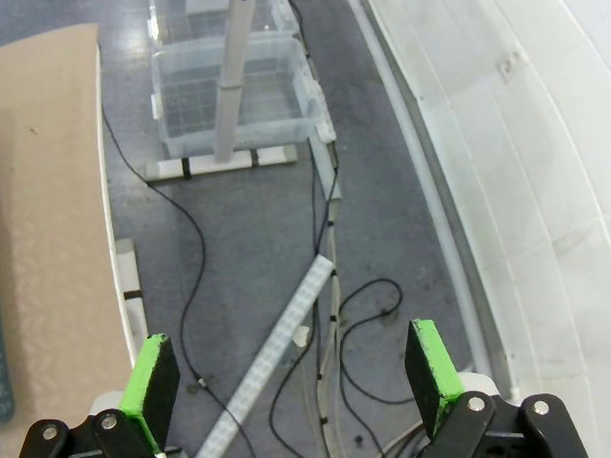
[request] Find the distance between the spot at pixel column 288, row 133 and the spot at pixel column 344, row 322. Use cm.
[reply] I'd say 63 cm.
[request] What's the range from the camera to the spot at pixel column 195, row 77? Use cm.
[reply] Roughly 138 cm.
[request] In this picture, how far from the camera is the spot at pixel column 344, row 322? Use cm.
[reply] About 125 cm from the camera.
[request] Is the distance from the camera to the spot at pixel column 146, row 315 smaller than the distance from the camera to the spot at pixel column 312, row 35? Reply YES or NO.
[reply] YES
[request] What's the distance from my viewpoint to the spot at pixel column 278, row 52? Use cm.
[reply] The depth is 146 cm.
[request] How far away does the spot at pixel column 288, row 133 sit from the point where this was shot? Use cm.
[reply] Maybe 132 cm.
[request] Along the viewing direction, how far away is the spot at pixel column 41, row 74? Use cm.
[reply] Maybe 37 cm.
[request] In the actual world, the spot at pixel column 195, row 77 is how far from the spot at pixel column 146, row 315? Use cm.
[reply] Looks like 84 cm.
